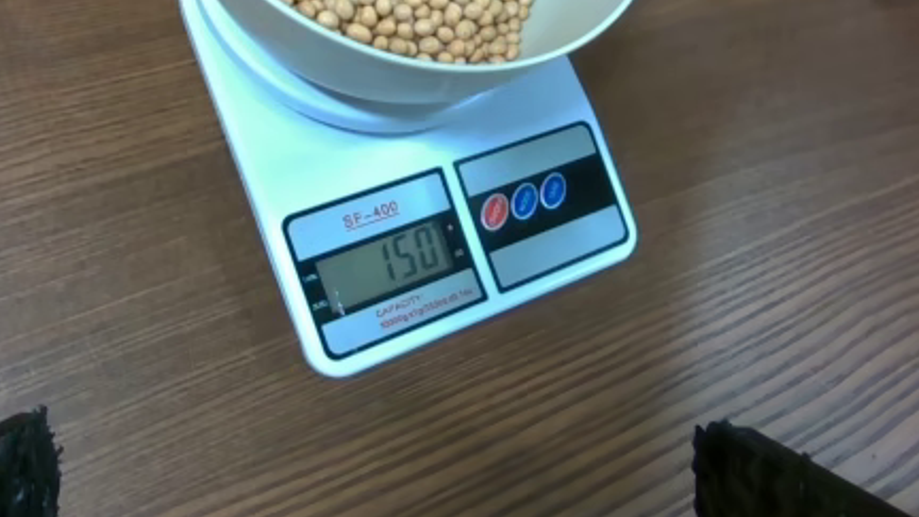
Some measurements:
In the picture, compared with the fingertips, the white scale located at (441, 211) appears higher.
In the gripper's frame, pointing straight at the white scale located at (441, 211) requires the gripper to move down.
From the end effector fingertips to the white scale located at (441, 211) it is 18 cm.
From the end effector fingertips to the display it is 17 cm.
